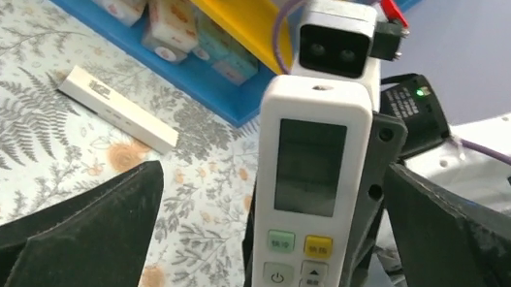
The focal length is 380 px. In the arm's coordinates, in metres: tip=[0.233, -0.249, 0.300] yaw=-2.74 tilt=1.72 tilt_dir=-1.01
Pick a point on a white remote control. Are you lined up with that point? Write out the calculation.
White remote control: at (308, 171)
Spot straight below the gripper: below the picture
Error right in the picture ≈ -0.003 m
Error up in the picture ≈ -0.015 m, ignoring height (the point only appears above the landing spot because of the viewpoint)
Picture right, in the arm's axes = (cos(yaw), sin(yaw)) = (cos(-2.74), sin(-2.74)) = (-0.920, -0.391)
Picture up, in the arm's axes = (-sin(yaw), cos(yaw)) = (0.391, -0.920)
Move = error right · picture right + error up · picture up = -0.003 · (-0.920, -0.391) + (-0.015) · (0.391, -0.920) = (-0.003, 0.015) m
New position = tip + move = (0.233, -0.249) + (-0.003, 0.015) = (0.230, -0.234) m
Length of the move = √((-0.003)² + 0.015²) = 0.015 m
Lined up (within 0.02 m)? 0.015 < 0.02, so yes
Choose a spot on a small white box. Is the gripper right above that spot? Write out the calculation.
Small white box: at (117, 111)
Spot straight below the gripper: below the picture
Error right in the picture ≈ -0.013 m
Error up in the picture ≈ 0.260 m
Picture right, in the arm's axes = (cos(yaw), sin(yaw)) = (cos(-2.74), sin(-2.74)) = (-0.920, -0.391)
Picture up, in the arm's axes = (-sin(yaw), cos(yaw)) = (0.391, -0.920)
Move = error right · picture right + error up · picture up = -0.013 · (-0.920, -0.391) + 0.260 · (0.391, -0.920) = (0.114, -0.234) m
New position = tip + move = (0.233, -0.249) + (0.114, -0.234) = (0.347, -0.483) m
Length of the move = √(0.114² + (-0.234)²) = 0.260 m
Lined up (within 0.02 m)? 0.260 ≥ 0.02, so no
